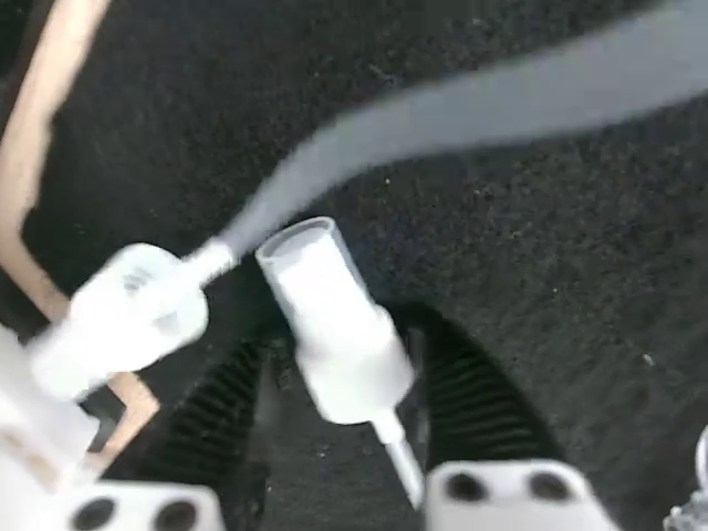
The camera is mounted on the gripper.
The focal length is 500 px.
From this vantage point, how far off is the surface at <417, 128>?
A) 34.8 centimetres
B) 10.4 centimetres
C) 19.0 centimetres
B
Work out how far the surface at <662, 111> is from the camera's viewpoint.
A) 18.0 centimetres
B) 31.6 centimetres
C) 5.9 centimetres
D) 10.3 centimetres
D
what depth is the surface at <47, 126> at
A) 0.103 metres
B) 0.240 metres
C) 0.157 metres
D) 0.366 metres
A
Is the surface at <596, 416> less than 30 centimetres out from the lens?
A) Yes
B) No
A
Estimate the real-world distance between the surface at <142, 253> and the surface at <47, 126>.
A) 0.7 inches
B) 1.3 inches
B
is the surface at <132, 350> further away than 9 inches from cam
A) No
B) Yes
A
